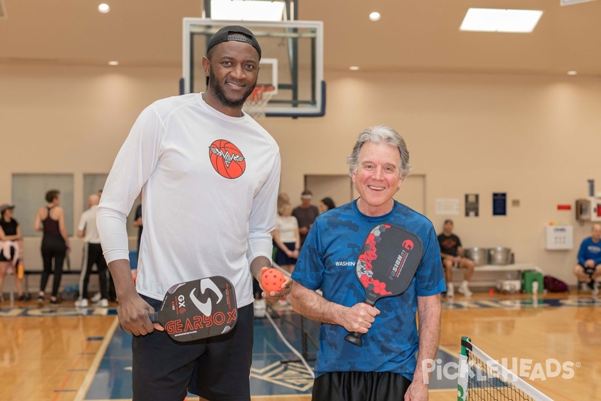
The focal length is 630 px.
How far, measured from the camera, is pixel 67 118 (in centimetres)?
1400

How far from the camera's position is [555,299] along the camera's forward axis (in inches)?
530

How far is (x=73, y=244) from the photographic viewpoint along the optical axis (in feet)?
45.8

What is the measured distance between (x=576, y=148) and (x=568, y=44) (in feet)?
9.37

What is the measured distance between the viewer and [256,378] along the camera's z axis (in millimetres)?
6727

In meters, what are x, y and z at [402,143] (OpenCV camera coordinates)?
(0.43, -0.24, 2.62)

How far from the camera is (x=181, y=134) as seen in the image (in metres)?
2.39

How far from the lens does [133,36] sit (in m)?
12.9

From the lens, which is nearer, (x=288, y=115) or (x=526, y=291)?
(x=288, y=115)

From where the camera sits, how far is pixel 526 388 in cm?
289

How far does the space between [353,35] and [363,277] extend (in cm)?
1129

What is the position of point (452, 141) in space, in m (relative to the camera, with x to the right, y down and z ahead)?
(3.64, -1.42, 15.09)

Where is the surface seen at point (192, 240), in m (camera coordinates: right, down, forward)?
(-0.41, 0.15, 2.37)

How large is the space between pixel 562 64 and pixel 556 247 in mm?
4335

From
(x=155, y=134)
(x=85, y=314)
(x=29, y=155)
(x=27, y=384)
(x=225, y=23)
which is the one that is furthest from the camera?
(x=29, y=155)

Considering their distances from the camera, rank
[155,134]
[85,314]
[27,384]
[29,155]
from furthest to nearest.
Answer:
[29,155] → [85,314] → [27,384] → [155,134]

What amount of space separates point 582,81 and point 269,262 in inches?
598

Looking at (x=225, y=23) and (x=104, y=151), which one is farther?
(x=104, y=151)

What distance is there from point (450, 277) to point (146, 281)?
12.4m

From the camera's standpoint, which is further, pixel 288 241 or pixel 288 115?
pixel 288 241

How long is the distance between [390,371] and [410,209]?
67 centimetres

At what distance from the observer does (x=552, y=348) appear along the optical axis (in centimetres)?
824

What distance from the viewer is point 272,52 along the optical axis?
8391 millimetres
